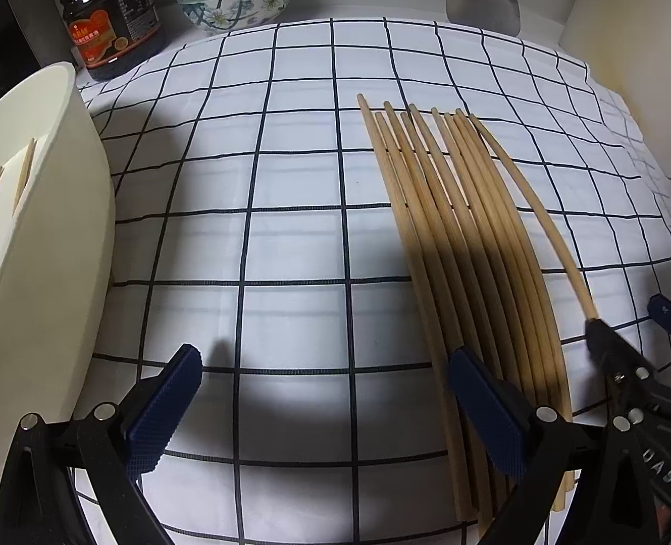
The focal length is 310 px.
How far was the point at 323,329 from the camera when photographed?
12.7cm

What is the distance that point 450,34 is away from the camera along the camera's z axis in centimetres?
20.1

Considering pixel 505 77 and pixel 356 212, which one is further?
pixel 505 77

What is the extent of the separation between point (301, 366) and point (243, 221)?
0.07 m

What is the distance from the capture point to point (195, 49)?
19.9 centimetres

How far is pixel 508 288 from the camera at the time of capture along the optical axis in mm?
131

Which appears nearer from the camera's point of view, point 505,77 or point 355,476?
point 355,476

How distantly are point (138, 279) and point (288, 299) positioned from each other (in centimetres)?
7.8

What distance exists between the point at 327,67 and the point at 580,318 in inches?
9.29

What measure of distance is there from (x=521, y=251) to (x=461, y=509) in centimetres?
12.6

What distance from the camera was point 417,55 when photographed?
20.0 cm

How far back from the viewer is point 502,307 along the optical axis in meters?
0.13

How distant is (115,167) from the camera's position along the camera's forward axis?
16.2cm

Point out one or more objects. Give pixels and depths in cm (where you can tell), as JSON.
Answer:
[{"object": "dark grid", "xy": [305, 205], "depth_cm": 15.0}, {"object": "pale board", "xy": [638, 40]}, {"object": "cream-coloured holder", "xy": [23, 267]}]

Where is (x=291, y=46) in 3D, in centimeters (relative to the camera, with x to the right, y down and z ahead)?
(-3.4, -18.0, 19.6)

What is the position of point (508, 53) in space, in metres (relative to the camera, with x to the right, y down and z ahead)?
(0.165, -0.203, 0.203)

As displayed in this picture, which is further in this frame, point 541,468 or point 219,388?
point 219,388

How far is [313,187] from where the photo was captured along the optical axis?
0.505 ft
